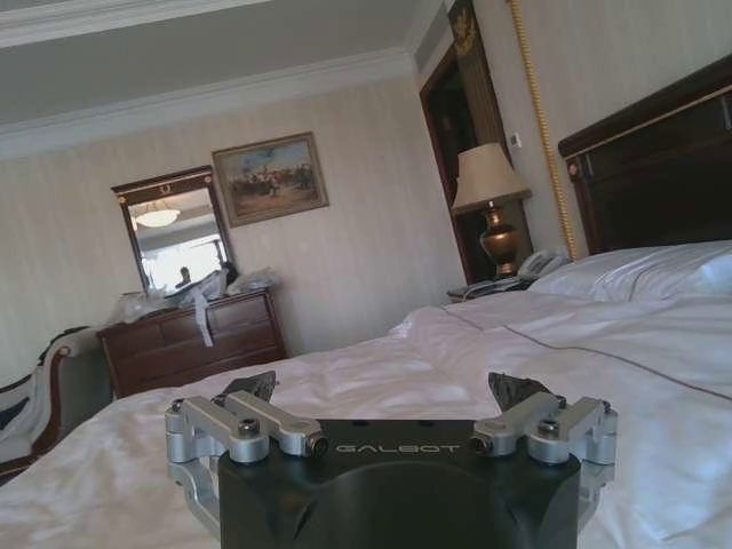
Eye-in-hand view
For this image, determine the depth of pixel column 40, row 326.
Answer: I'd estimate 3.35 m.
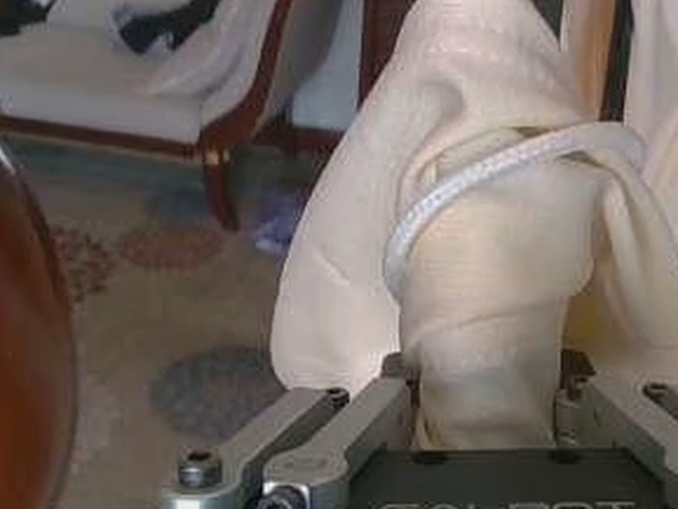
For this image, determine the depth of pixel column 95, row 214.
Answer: I'd estimate 2.99 m.
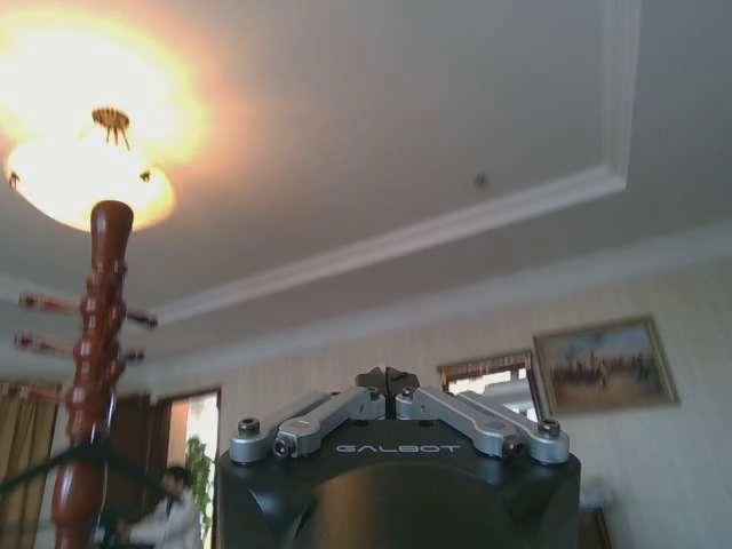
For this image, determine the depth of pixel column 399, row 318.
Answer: I'd estimate 4.00 m.
